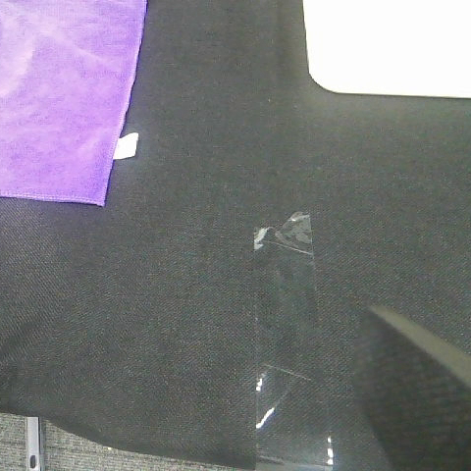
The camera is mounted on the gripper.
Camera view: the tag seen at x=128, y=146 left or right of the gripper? left
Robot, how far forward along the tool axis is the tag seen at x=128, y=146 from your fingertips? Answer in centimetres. roughly 33.0 centimetres
